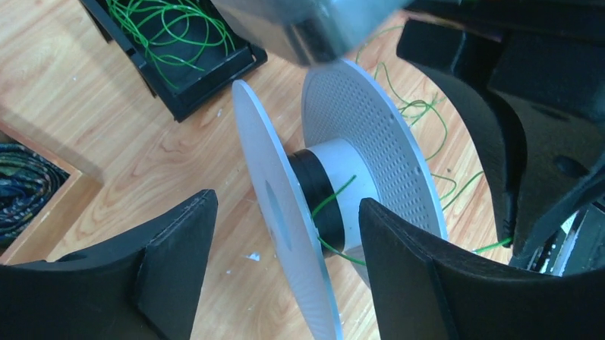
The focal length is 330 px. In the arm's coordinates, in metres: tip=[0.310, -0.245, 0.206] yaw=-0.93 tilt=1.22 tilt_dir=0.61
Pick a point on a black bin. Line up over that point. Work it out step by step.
Black bin: at (187, 85)
Spot straight below the gripper: (287, 201)
Offset right in the picture: about -0.091 m
Offset up in the picture: about 0.144 m
Picture right, in the arm's axes = (cos(yaw), sin(yaw)) = (cos(-0.93), sin(-0.93)) = (0.598, -0.802)
Picture up, in the arm's axes = (-sin(yaw), cos(yaw)) = (0.802, 0.598)
Move = offset right * picture right + offset up * picture up = -0.091 * (0.598, -0.802) + 0.144 * (0.802, 0.598) = (0.061, 0.159) m
Target = tip + move = (0.310, -0.245) + (0.061, 0.159) = (0.371, -0.086) m
Length of the move = sqrt(0.061^2 + 0.159^2) = 0.170 m
Lined up before the move (within 0.02 m)? 0.170 >= 0.02, so no
